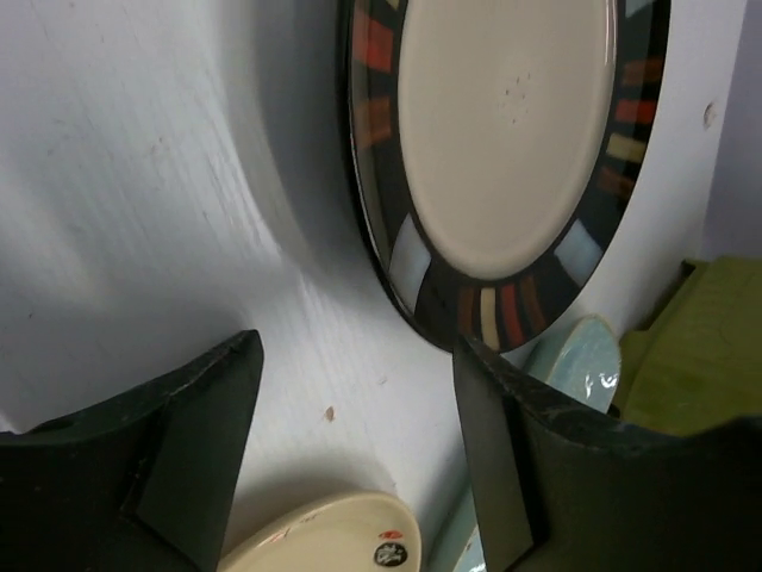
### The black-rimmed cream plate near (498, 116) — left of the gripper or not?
no

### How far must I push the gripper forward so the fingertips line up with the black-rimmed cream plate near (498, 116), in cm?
10.8

